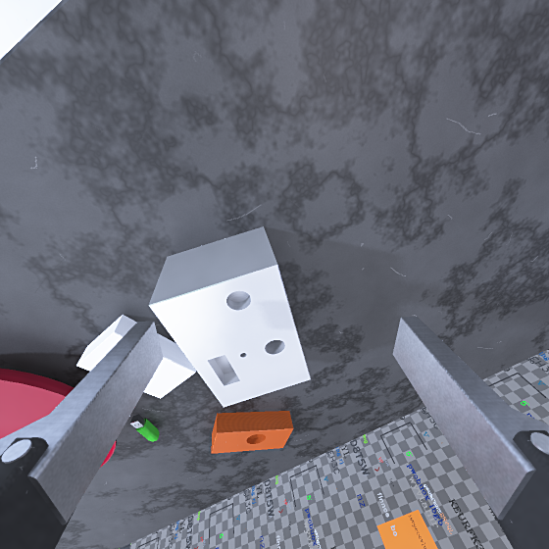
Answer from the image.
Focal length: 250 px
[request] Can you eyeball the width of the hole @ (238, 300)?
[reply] roughly 0.013 m
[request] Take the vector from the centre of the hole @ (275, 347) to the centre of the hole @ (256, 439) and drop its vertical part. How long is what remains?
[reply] roughly 0.188 m
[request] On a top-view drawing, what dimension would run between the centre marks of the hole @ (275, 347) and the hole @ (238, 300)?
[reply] roughly 0.046 m
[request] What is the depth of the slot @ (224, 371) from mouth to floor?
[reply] roughly 0.009 m
